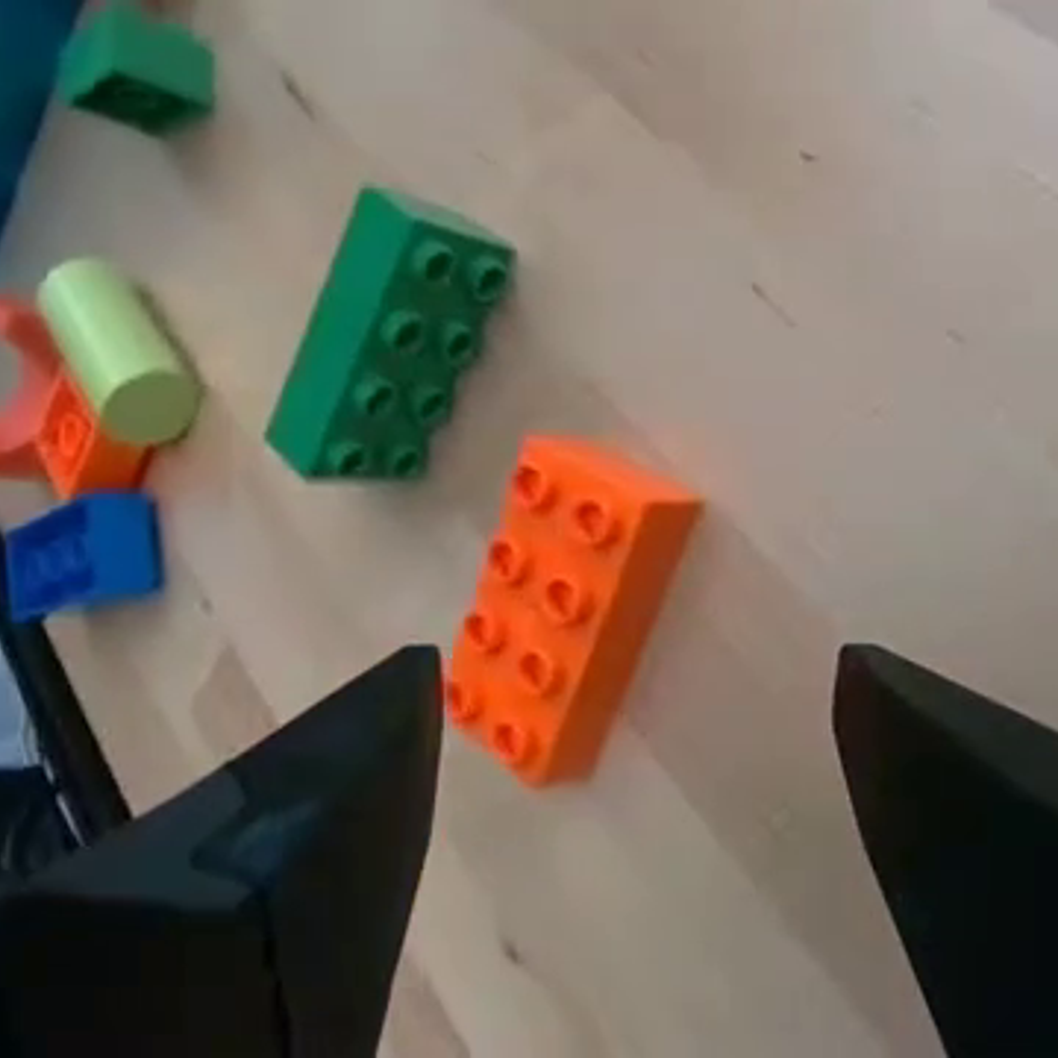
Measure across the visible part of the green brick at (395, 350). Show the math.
Real span ≈ 3.6 cm
Opposite edges: (313, 318), (461, 376)
Span in pixels = √((461 - 313)² + (376 - 318)²) = 159 px
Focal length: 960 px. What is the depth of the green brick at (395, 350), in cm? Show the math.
Distance = focal length · real span / span in pixels = 960 · 3.6 / 159 = 21.7 cm
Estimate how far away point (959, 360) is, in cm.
15.7
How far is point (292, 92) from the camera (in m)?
0.267
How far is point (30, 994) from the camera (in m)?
0.035
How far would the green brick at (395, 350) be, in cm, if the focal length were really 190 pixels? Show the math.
Distance = focal length · real span / span in pixels = 190 · 3.6 / 159 = 4.3 cm
